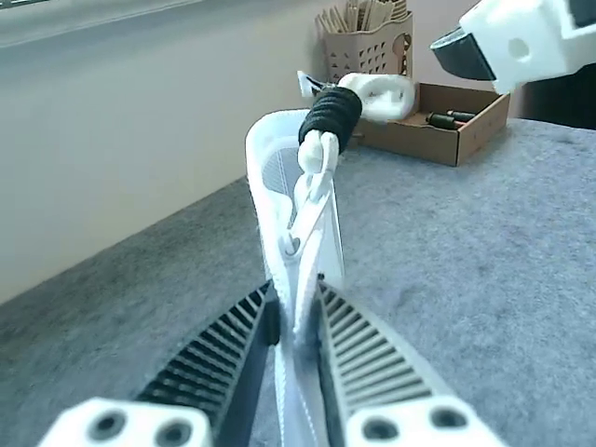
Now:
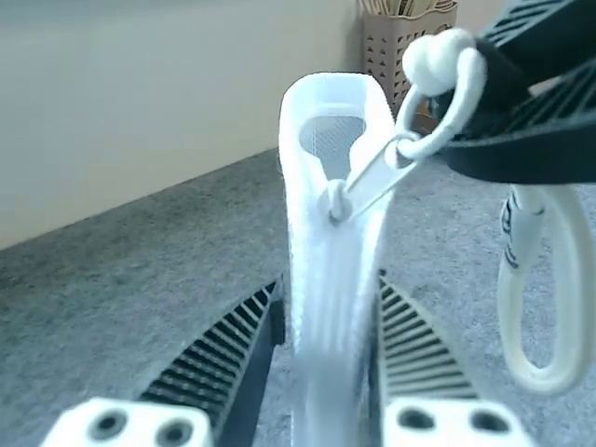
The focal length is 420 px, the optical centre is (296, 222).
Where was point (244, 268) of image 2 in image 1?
[238, 292]
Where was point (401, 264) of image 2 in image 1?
[387, 269]
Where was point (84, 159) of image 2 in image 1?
[73, 206]
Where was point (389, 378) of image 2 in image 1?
[345, 387]
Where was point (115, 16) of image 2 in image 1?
[88, 67]
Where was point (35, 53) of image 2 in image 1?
[15, 112]
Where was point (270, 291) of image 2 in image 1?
on the gripper
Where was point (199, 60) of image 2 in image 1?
[173, 98]
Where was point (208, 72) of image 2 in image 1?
[182, 107]
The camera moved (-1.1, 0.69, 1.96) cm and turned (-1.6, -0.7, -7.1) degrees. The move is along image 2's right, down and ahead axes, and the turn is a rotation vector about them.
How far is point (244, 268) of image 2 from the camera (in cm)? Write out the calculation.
In image 1: (238, 292)
Lens distortion: small
With the camera's turn undone = (238, 292) rotated by (1.6, 0.7, 7.1) degrees = (236, 273)
Shift in x = 236 − 244 = -8 px, too small to triangulate
Depth by eye ≈ 41.9 cm
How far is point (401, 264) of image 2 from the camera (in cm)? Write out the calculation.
In image 1: (387, 269)
Lens distortion: small
With the camera's turn undone = (387, 269) rotated by (1.6, 0.7, 7.1) degrees = (386, 268)
Shift in x = 386 − 401 = -15 px
Pixels from centre = 386 − 296 = 90 px
Depth = (focal length × move right − pixels from centre × move ahead) / shift = (420 × (-1.1) − 90 × 1.96) / (-15) = (-462 − 176.4) / (-15) = -638.4 / (-15) = 42.6 cm
